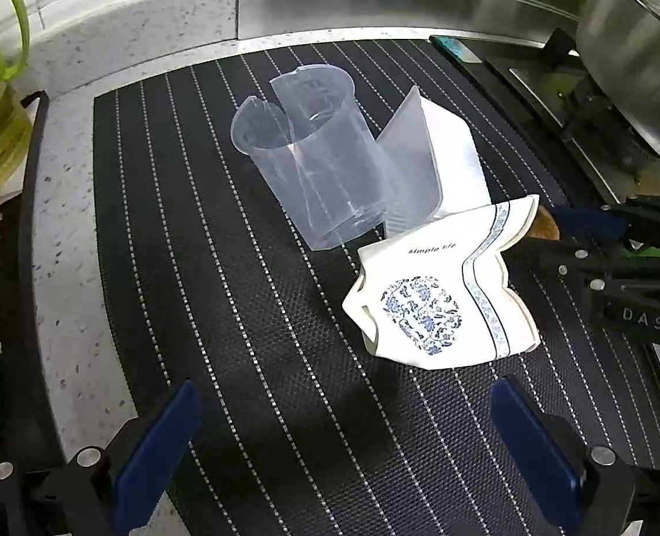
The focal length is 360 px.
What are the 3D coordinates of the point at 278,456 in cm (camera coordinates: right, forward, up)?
(-2.2, 13.2, -7.7)

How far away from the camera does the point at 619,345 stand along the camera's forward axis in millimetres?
178

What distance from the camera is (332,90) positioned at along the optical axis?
145mm

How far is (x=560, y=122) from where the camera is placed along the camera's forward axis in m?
0.258

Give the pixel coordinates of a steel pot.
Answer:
(650, 81)

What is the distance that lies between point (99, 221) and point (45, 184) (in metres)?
0.064

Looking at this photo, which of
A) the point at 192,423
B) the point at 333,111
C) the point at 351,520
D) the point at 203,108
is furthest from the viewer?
the point at 203,108

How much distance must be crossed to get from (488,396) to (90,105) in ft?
1.052

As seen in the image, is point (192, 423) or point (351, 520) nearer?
point (192, 423)

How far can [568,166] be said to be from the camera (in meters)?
0.240

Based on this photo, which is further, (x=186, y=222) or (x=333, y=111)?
(x=186, y=222)

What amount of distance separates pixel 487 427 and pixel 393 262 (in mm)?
92

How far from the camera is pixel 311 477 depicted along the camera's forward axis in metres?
0.129

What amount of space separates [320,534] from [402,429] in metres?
0.059

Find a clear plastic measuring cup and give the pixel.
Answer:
(311, 157)

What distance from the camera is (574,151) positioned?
24.3 cm

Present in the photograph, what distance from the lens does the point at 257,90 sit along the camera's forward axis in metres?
0.224

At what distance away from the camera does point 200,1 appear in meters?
0.208

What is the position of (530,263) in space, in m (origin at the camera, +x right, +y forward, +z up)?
(0.121, 0.192, 0.004)
